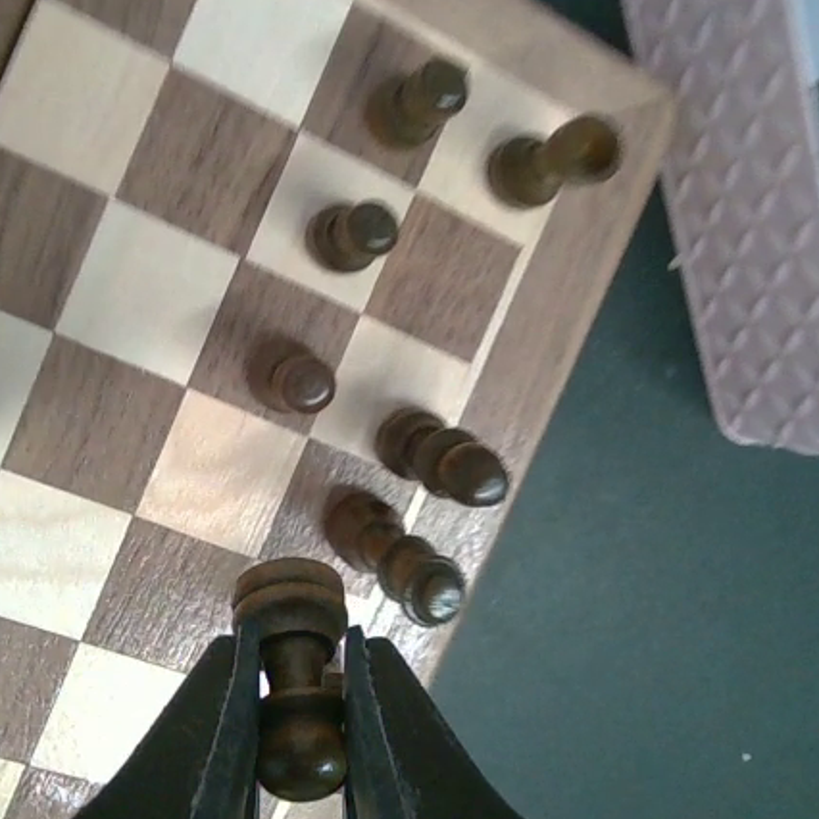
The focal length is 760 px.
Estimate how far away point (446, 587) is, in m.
0.133
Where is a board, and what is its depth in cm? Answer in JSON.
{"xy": [0, 504], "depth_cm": 15.9}
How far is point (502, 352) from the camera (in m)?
0.181
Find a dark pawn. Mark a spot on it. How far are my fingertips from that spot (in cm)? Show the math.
Where the fingertips would meet: at (305, 675), depth ≈ 9.6 cm
Dark pawn: at (454, 466), depth ≈ 14.2 cm
Forward = object depth − fingertip depth = 14.2 − 9.6 = 4.6 cm
Right of the fingertips ≈ 2.8 cm
Down from the fingertips ≈ -2.3 cm
Total distance = √(forward² + right² + down²) = √(4.6² + 2.8² + (-2.3)²) = 5.9 cm
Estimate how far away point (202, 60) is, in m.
0.157
